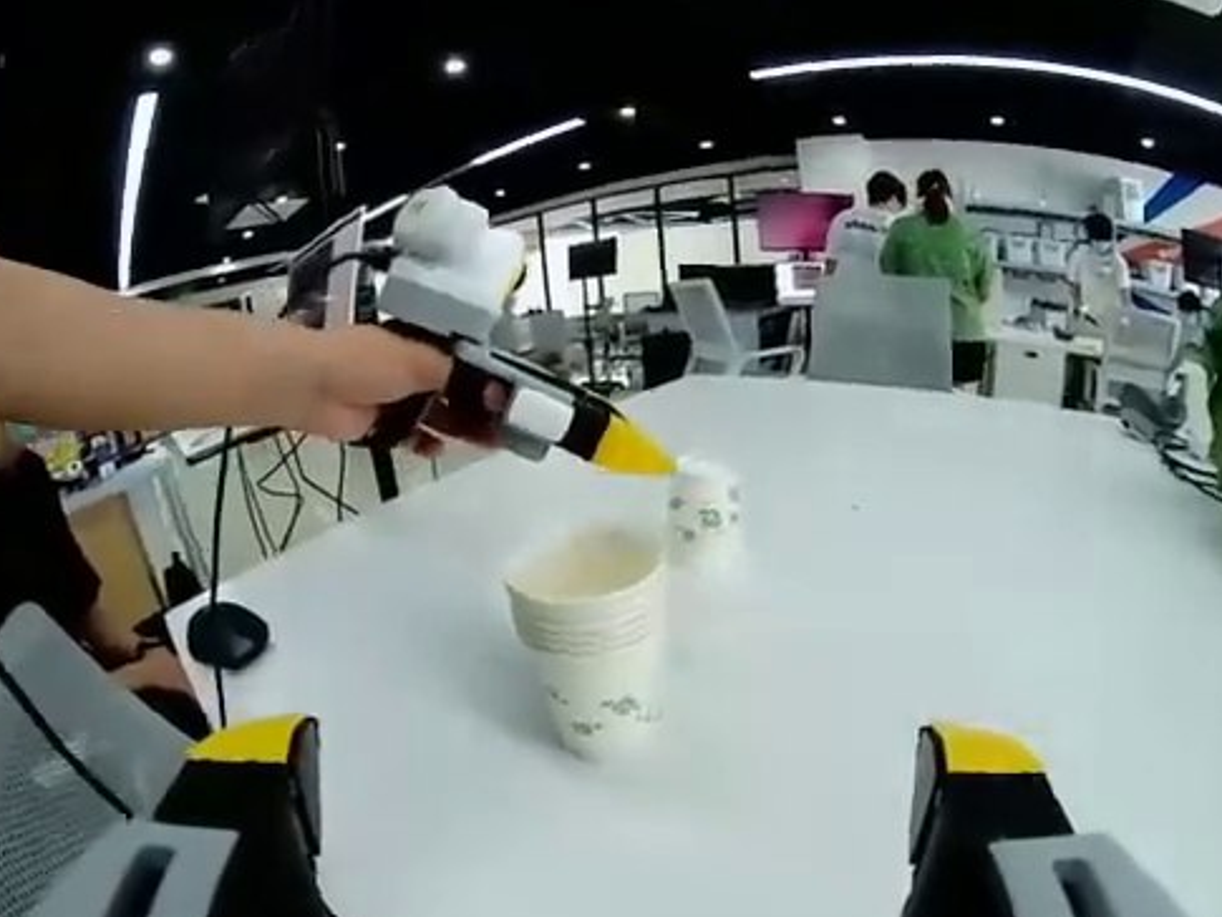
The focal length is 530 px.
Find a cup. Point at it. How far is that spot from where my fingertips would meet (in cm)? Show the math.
Where the fingertips would meet: pixel (656, 691), depth ≈ 12.8 cm
Cup: pixel (701, 507), depth ≈ 41.1 cm
Forward = object depth − fingertip depth = 41.1 − 12.8 = 28.3 cm
Right of the fingertips ≈ 5.9 cm
Down from the fingertips ≈ -3.0 cm
Total distance = √(forward² + right² + down²) = √(28.3² + 5.9² + (-3.0)²) = 29.1 cm
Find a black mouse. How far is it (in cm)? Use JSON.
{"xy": [225, 638], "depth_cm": 34.0}
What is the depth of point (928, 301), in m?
1.297
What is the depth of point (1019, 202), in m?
3.241
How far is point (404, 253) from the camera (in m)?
0.241
